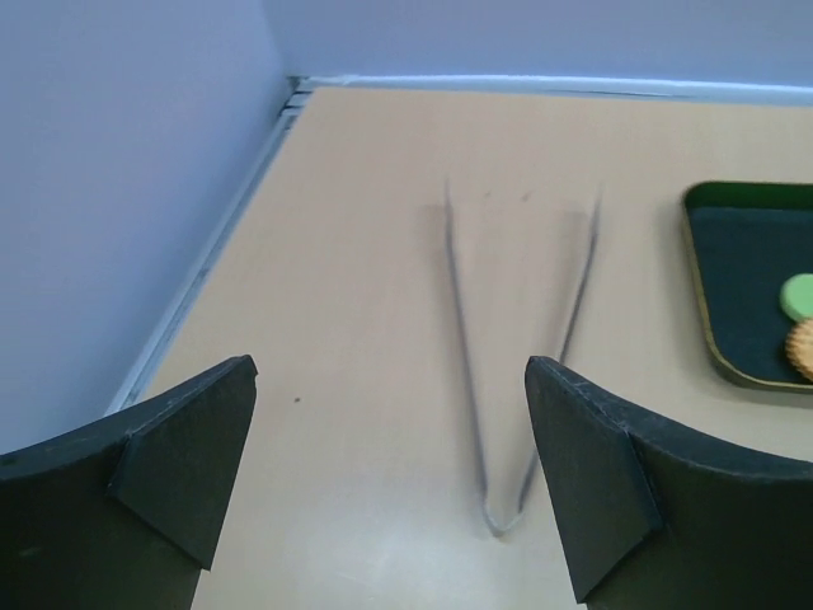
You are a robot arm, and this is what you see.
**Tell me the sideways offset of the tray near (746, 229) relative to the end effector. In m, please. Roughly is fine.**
0.28m right.

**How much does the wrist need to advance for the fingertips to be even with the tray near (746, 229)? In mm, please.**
217mm.

